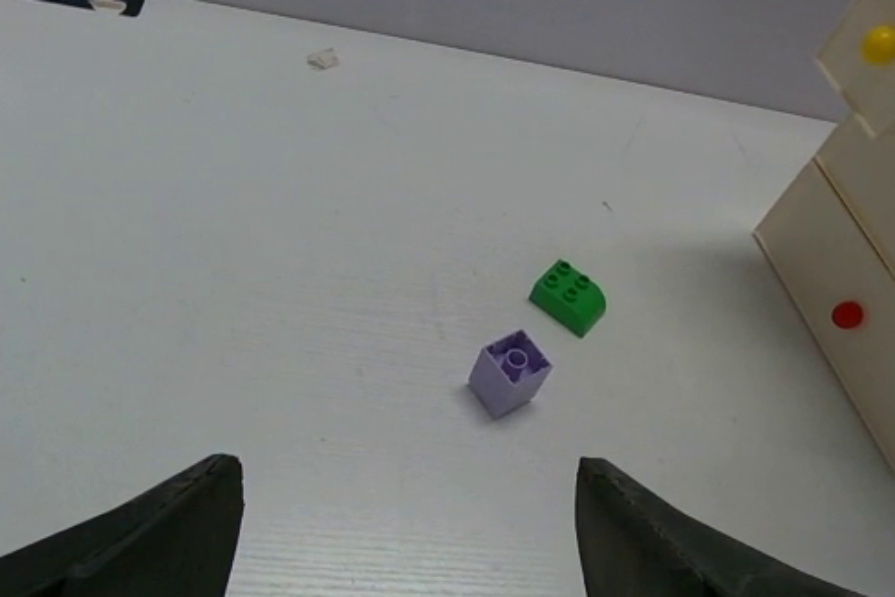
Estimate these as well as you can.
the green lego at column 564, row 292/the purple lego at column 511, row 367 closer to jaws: the purple lego
